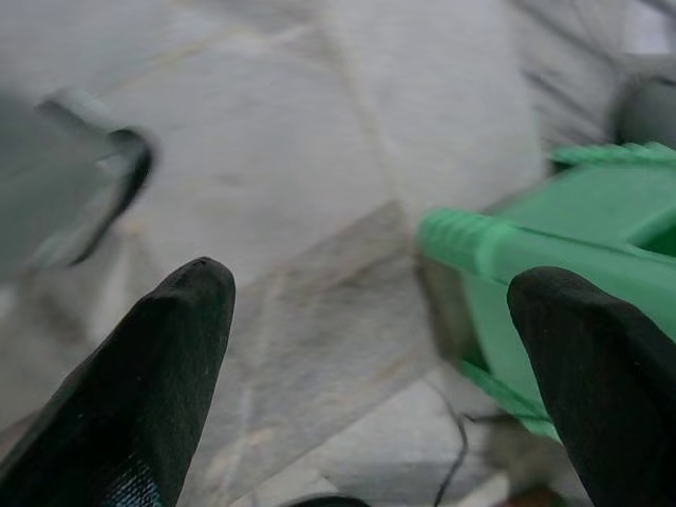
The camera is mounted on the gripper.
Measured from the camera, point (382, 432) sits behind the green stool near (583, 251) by 287 mm.
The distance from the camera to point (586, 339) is 72 mm.
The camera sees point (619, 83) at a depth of 824 mm.
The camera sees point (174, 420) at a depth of 68 mm.
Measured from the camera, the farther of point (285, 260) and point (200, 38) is point (285, 260).
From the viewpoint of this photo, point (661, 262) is 413 mm away.
